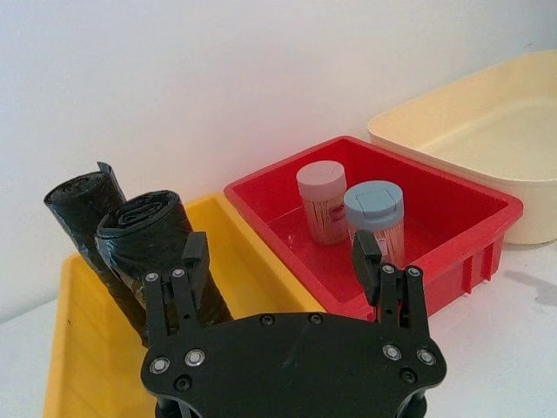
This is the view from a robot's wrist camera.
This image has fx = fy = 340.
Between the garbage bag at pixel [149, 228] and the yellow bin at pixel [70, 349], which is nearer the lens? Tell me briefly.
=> Going with the garbage bag.
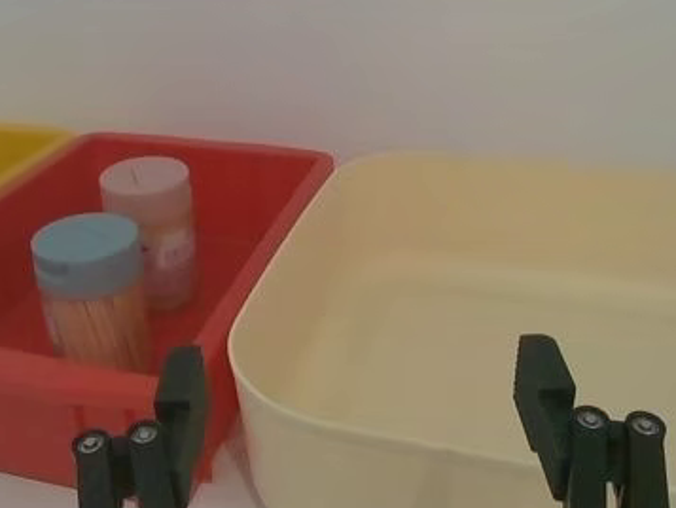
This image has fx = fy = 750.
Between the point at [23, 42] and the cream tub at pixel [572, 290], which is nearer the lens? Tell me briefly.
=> Going with the cream tub at pixel [572, 290].
